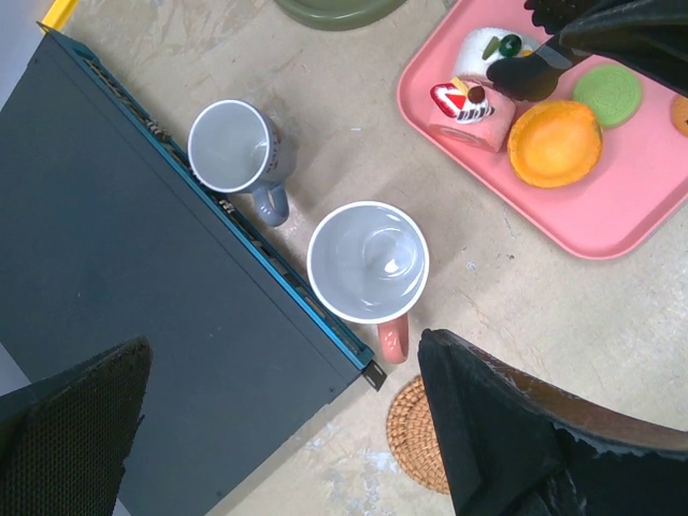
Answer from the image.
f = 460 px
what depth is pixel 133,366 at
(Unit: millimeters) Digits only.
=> 127
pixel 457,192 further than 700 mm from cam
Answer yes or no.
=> no
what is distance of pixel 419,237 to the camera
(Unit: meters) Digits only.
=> 0.296
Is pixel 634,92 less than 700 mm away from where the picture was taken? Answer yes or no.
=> yes
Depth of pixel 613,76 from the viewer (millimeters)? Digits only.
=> 346
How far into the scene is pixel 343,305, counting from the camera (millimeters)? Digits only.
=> 312
